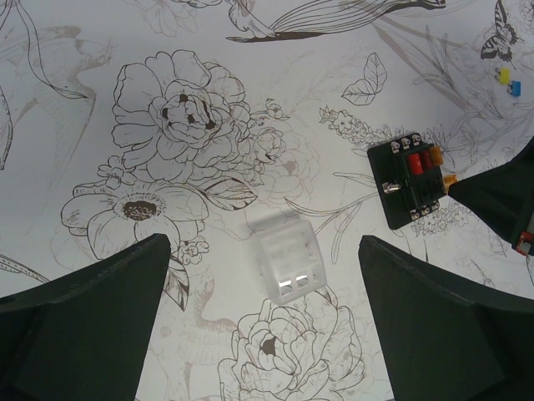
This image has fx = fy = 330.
Input: How far must the end effector move forward until its tips are level with the blue fuse at <514, 88>? No need to be exact.
Output: 29 centimetres
Input: Is the red fuse at <414, 160> on the gripper's right or left side?
Output: Right
Input: Fingertips to the yellow fuse at <436, 156>: how far? No need to be exact.
Output: 25 centimetres
Input: How far do I shift left or right to line up with the blue fuse at <514, 88>? No need to be exact.
Output: 32 centimetres right
Input: Distance the end effector must still advance to come level with the red fuse at <414, 160>? No need to be exact.
Output: 15 centimetres
